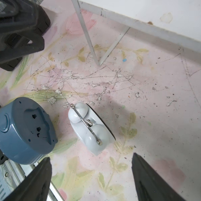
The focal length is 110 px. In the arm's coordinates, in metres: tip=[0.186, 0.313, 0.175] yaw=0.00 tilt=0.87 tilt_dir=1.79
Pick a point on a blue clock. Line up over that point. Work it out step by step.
Blue clock: pixel (24, 130)
Going straight down, the gripper lands at: (110, 152)
Error right in the image ≈ -0.132 m
Error up in the image ≈ 0.034 m
Image right, in the arm's axes = (cos(yaw), sin(yaw)) = (cos(0.00), sin(0.00)) = (1.000, 0.000)
Image up, in the arm's axes = (-sin(yaw), cos(yaw)) = (0.000, 1.000)
Move = error right × image right + error up × image up = -0.132 × (1.000, 0.000) + 0.034 × (0.000, 1.000) = (-0.132, 0.034) m
Goal = tip + move = (0.186, 0.313) + (-0.132, 0.034) = (0.054, 0.347) m
Distance to move = √((-0.132)² + 0.034²) = 0.136 m
Lined up before moving (within 0.02 m)? 0.136 ≥ 0.02, so no
